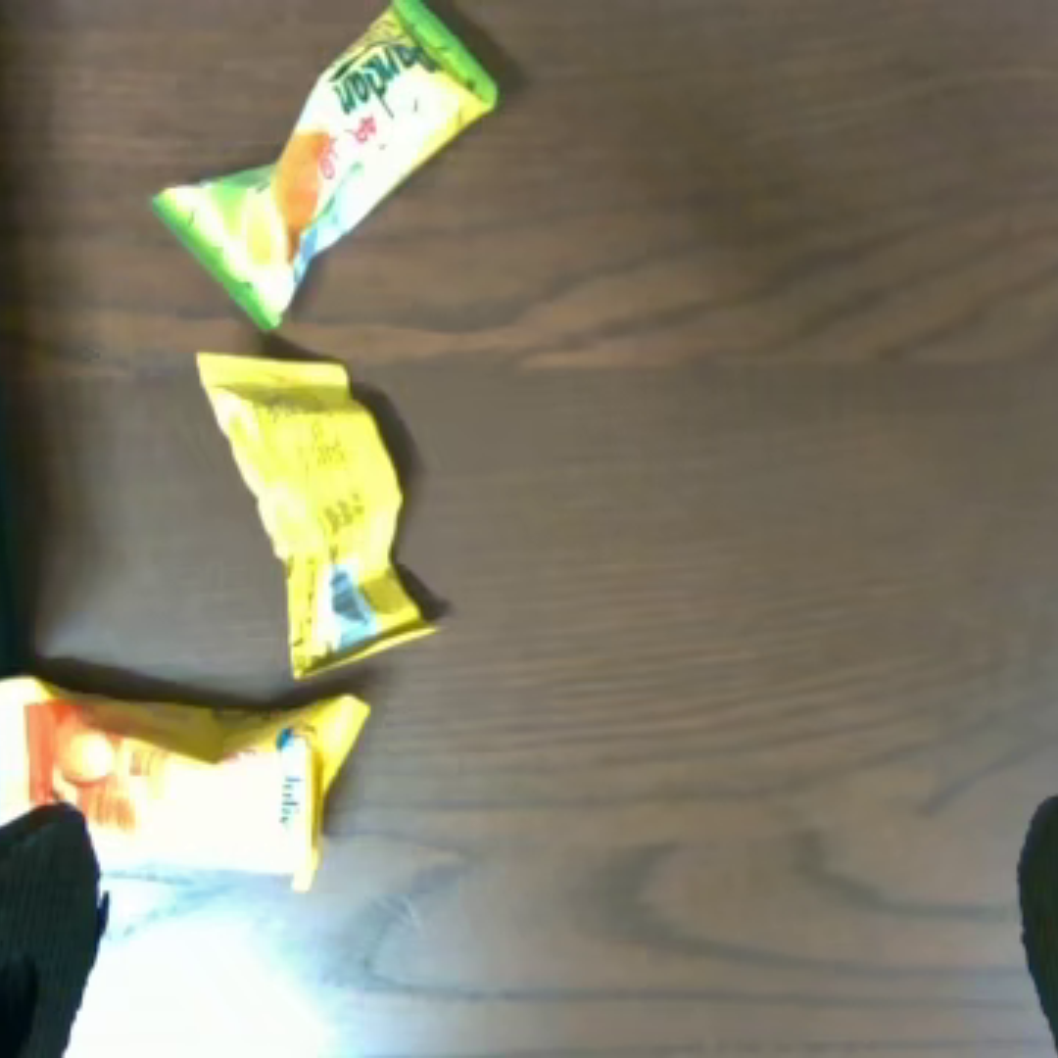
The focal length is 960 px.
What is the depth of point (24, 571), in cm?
33.1
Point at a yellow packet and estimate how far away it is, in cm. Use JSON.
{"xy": [195, 783], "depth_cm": 30.0}
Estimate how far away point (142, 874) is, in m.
0.331
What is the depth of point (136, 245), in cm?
34.3
